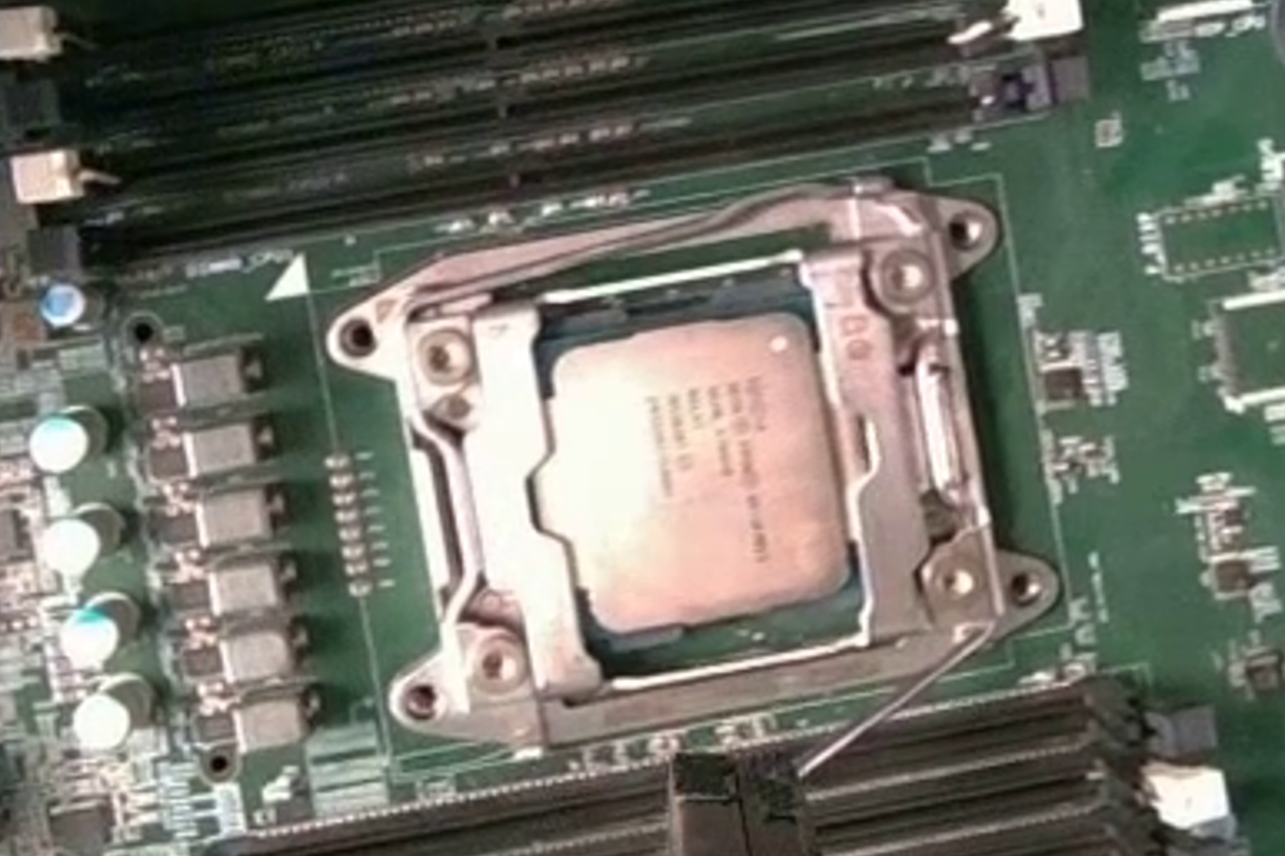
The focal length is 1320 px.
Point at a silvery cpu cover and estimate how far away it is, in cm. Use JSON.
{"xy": [927, 414], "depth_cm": 19.8}
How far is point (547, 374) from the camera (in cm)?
19.5
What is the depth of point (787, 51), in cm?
19.9
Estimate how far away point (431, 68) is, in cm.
19.6
